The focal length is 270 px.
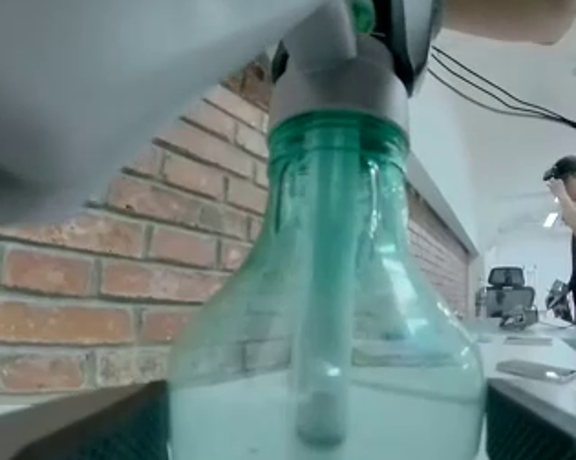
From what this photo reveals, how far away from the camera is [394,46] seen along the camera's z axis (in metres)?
0.12

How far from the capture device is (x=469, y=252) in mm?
2538

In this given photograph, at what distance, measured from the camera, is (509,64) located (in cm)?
168.2

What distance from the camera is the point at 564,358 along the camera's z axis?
1.317 ft

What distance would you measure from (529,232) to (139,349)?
179.83 inches

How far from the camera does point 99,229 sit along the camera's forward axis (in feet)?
1.12

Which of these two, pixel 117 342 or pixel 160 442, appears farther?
pixel 117 342

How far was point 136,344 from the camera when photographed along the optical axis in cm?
34.9

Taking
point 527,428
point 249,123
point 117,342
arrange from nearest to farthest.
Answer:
point 527,428 < point 117,342 < point 249,123

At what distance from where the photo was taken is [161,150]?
416mm

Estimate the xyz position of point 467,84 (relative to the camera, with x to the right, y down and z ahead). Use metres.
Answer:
(1.494, -1.312, 1.945)

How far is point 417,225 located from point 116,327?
1310 mm

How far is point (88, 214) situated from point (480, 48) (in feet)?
8.65

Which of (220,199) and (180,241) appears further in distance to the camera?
(220,199)

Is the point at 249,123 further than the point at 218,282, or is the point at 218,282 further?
the point at 249,123

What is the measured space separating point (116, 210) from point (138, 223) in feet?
0.11

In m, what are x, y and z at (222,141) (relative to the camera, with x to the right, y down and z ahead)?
(-0.122, -0.162, 0.502)

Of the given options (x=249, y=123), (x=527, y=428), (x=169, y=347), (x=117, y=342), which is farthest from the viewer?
(x=249, y=123)

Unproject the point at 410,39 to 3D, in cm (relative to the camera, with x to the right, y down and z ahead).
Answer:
(6.1, -10.4, 12.3)

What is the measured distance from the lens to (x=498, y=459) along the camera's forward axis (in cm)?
5.0

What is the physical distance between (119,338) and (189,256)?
0.512ft

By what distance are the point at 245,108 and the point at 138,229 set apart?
12.69 inches

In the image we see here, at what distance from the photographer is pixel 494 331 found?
89.1 cm
